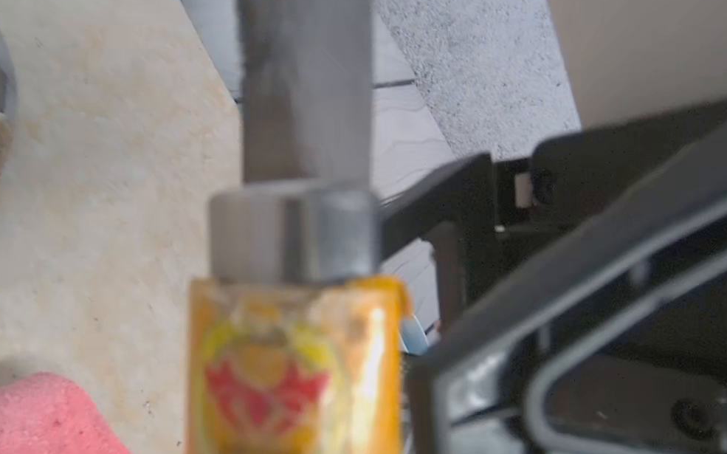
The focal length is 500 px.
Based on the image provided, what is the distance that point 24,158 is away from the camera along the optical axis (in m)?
0.33

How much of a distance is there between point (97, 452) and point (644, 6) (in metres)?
0.27

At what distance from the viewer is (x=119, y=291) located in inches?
13.85

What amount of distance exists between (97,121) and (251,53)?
17.45 inches

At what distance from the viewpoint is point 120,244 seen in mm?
376

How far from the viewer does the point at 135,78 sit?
1.653 feet

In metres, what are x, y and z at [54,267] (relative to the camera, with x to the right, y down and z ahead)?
(-0.215, 0.026, 0.310)

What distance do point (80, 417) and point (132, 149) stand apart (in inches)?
11.24

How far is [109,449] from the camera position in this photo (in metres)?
0.24

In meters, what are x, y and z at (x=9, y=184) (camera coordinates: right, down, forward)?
(-0.245, -0.028, 0.308)

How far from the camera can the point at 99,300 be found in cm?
33.2

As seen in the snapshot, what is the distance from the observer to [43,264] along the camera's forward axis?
30.3 centimetres

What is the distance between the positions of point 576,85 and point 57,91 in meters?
0.41

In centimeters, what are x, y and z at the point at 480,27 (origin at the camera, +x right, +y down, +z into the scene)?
(13.1, -22.1, 66.5)

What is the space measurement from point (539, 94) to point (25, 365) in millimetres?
609

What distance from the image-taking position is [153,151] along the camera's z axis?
47.5 centimetres

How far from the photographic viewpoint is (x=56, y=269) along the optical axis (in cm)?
31.2

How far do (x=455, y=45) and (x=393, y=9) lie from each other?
3.59 inches
